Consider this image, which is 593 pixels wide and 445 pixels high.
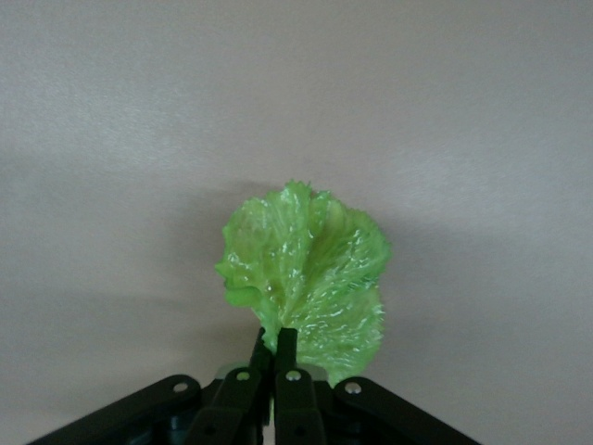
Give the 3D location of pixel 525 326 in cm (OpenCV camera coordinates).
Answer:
(14.5, 6.4, 22.8)

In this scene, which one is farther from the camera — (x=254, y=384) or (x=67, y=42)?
(x=67, y=42)

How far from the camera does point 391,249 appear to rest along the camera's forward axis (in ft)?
0.687

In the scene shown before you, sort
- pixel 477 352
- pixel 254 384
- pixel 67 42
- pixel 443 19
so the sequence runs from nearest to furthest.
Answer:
1. pixel 254 384
2. pixel 67 42
3. pixel 443 19
4. pixel 477 352

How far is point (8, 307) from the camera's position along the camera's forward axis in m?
0.184

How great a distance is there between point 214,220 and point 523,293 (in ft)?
0.642

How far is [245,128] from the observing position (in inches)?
7.49

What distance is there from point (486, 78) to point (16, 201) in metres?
0.262

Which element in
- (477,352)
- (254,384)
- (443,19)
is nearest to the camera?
(254,384)

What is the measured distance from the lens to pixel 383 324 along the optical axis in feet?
0.701

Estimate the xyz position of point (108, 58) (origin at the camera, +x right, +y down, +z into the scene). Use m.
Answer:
(-0.095, -0.083, 0.177)

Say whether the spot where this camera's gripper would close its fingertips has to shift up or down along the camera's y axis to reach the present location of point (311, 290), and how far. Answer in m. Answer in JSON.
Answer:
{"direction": "up", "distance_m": 0.031}

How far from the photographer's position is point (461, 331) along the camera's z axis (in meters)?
0.222

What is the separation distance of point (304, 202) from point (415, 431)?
104 mm

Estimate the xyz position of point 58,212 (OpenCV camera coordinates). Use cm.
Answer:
(-12.3, -0.7, 18.2)

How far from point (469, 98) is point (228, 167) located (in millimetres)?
143

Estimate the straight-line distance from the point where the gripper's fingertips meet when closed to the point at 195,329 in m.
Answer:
0.058

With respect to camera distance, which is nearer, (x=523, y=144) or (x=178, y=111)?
(x=178, y=111)

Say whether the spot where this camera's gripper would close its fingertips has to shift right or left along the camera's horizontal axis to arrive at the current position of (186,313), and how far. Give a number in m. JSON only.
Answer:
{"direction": "left", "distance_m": 0.052}

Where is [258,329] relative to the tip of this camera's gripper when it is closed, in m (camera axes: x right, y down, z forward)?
(-0.013, -0.004, 0.039)

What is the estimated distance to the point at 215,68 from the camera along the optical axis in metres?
0.185

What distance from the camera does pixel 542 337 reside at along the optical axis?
23.1cm

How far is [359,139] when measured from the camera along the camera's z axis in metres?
0.200

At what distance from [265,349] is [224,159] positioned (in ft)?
0.332

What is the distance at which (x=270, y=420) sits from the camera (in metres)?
0.132
